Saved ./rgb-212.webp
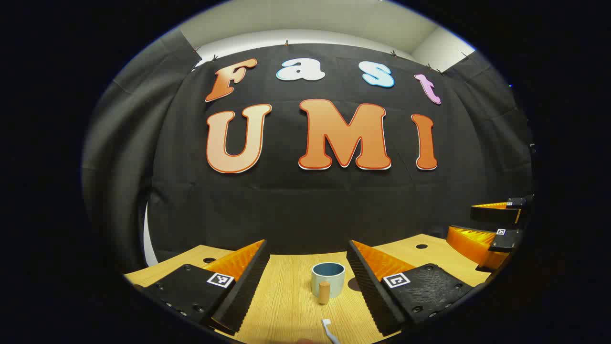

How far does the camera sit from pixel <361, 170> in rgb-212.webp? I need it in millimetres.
I'd estimate 572 millimetres.
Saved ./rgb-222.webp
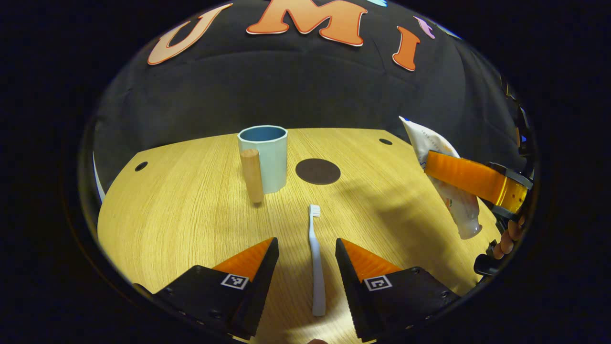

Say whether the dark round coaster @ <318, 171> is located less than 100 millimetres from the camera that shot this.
No.
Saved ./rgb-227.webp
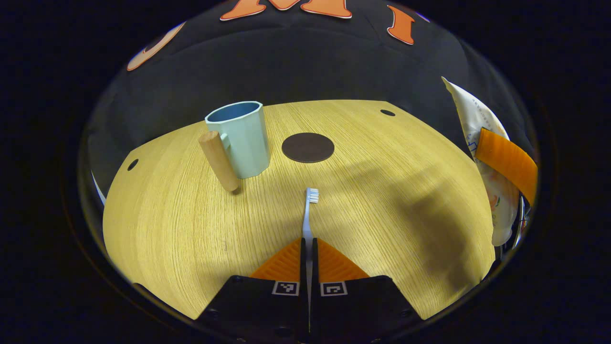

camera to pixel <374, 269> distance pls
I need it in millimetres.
That's 99 millimetres.
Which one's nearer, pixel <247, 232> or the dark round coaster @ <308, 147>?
It's pixel <247, 232>.
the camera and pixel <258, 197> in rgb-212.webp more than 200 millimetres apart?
Yes.
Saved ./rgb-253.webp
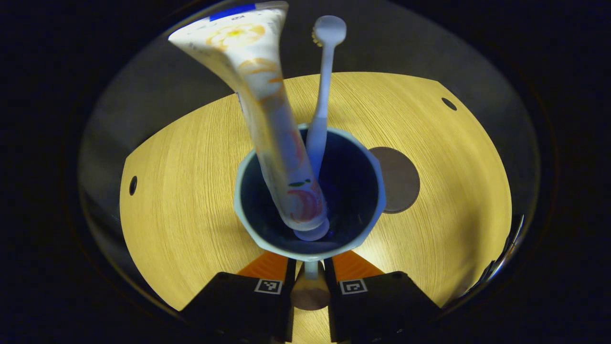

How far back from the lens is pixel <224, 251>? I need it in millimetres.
Approximately 157 millimetres.
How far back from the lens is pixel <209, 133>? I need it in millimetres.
That's 221 millimetres.
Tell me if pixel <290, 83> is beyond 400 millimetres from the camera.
No.
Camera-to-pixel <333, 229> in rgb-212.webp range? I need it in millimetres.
I'd estimate 554 millimetres.
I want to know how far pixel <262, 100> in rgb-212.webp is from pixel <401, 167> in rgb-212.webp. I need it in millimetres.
About 709 millimetres, straight-line.
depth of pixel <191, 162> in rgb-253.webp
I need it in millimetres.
I'd say 203 millimetres.
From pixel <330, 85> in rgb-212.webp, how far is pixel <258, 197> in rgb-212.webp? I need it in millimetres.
Around 675 millimetres, point to point.
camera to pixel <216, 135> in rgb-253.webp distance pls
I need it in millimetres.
217 millimetres or so.
